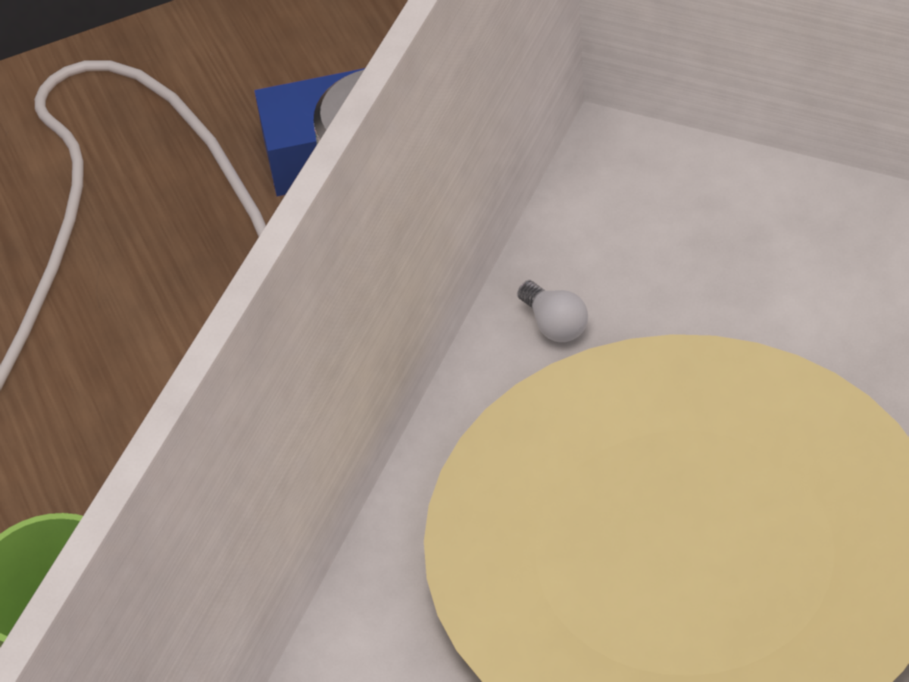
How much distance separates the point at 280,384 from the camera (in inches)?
41.32

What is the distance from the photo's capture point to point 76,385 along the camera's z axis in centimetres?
126.1

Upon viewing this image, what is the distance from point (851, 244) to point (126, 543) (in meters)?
0.494

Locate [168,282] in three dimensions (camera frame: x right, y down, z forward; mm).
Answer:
(-154, -32, 1303)

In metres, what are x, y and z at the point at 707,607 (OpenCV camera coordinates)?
(0.119, 0.125, 1.135)

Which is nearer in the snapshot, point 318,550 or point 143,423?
point 143,423

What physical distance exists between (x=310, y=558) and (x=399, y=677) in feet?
0.230

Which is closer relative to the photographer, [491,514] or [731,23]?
[491,514]

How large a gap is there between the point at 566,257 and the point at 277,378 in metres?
0.286

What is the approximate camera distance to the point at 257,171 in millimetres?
1352

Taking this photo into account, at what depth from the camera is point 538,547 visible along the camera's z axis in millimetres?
1165

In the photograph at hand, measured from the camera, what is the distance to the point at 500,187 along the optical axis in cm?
126.4

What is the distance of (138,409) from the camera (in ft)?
4.093

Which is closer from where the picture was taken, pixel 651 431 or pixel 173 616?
pixel 173 616

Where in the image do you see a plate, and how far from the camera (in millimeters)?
(676, 522), 1168 millimeters

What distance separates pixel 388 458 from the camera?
1211mm

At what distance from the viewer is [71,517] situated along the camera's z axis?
108.7 cm

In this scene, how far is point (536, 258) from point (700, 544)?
0.206 meters
